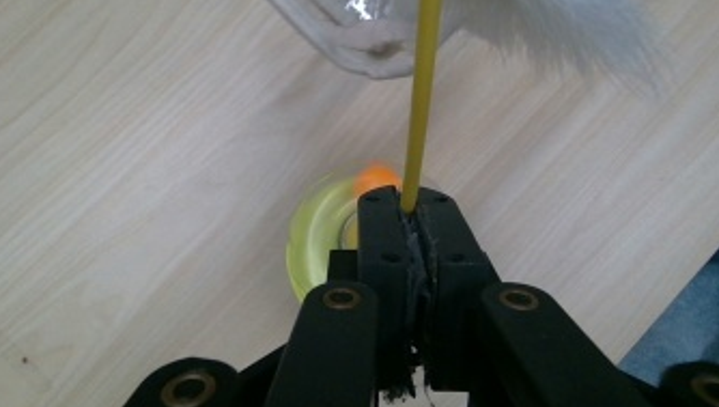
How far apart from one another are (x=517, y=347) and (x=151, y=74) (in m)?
0.30

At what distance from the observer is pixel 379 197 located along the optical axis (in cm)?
13.8

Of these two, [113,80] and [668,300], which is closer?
[668,300]

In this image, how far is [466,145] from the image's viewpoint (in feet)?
0.95

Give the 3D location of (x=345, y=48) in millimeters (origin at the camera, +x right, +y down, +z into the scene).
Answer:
(-5, -58, 174)

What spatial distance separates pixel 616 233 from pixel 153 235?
0.920 ft

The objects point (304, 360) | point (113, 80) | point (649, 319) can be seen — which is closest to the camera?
point (304, 360)

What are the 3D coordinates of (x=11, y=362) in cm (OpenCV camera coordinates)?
(-20.7, 9.5, 27.7)

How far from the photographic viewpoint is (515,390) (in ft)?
0.20

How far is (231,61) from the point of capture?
297 mm

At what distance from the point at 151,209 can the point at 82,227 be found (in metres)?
0.04

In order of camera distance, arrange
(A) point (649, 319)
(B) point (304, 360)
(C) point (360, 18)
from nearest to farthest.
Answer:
(B) point (304, 360), (C) point (360, 18), (A) point (649, 319)

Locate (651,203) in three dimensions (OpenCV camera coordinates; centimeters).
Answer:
(17.8, 0.0, 28.2)

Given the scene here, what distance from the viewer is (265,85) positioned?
0.967 feet

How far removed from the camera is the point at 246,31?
30.0 centimetres

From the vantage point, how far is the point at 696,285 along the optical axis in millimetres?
304

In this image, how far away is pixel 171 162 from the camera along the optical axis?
0.950 ft

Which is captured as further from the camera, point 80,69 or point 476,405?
point 80,69

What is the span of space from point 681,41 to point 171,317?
0.36 meters

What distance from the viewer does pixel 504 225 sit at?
28.2 cm

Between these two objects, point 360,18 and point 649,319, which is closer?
point 360,18

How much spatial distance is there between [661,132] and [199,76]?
29.2 cm

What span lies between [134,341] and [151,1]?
216 mm
